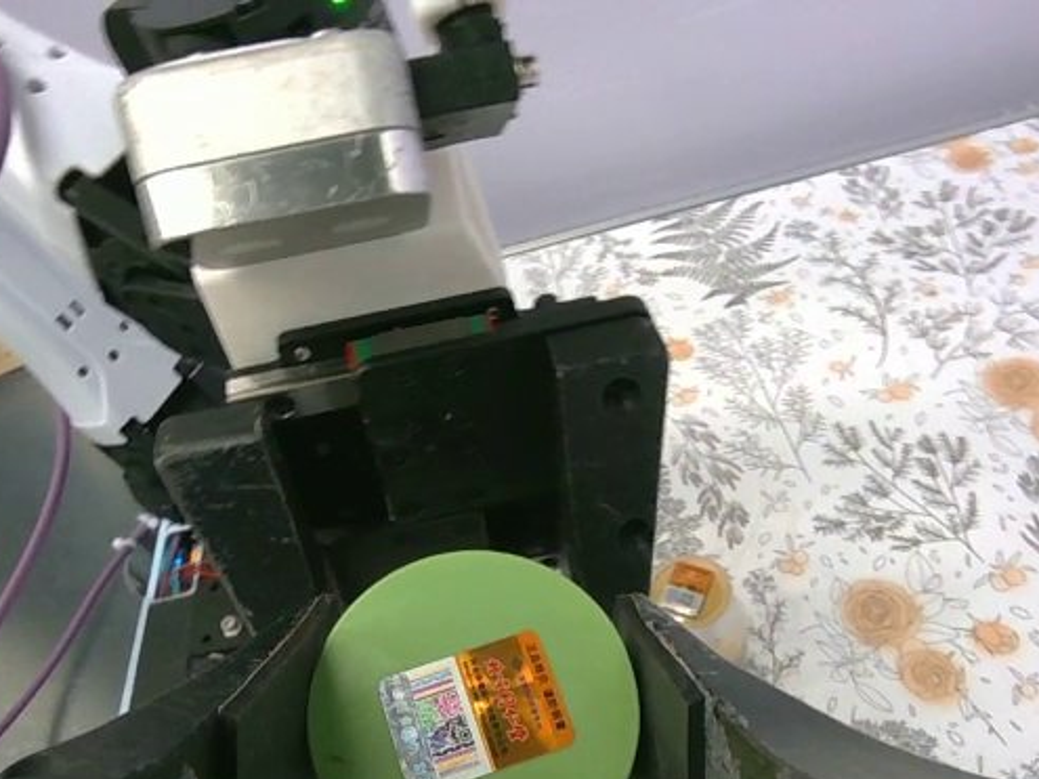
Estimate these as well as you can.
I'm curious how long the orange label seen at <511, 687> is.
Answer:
18 millimetres
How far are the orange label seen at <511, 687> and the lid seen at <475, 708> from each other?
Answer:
6 millimetres
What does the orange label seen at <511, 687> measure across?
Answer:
13 millimetres
